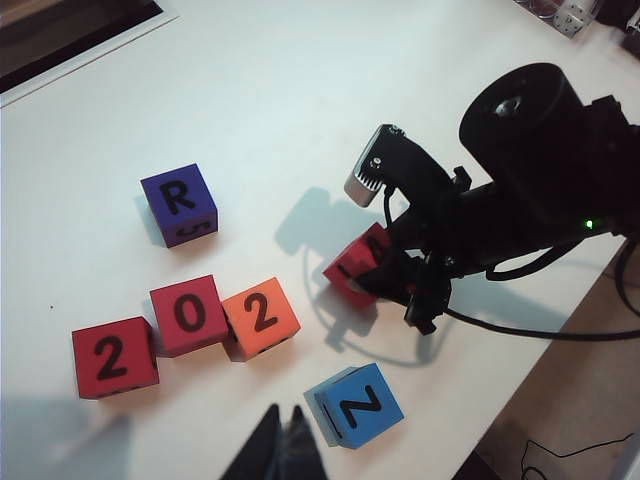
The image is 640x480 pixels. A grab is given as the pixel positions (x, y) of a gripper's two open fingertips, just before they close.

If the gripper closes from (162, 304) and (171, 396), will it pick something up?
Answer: No

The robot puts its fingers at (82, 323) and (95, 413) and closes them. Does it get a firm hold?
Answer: Yes

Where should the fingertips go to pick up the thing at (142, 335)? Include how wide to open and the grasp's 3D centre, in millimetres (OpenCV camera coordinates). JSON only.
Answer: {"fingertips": [[109, 315], [121, 410]], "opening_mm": 77, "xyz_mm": [-173, 98, 370]}

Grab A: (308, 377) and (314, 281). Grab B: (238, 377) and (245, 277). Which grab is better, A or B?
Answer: B

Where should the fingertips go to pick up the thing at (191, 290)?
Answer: [[223, 269], [228, 370]]

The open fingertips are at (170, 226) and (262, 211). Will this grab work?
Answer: No

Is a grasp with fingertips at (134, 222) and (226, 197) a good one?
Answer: Yes

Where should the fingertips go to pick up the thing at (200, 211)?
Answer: [[142, 222], [219, 196]]

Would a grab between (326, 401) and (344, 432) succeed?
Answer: No

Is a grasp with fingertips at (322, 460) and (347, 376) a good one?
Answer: No

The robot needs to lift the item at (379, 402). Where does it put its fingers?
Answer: [[328, 359], [380, 453]]

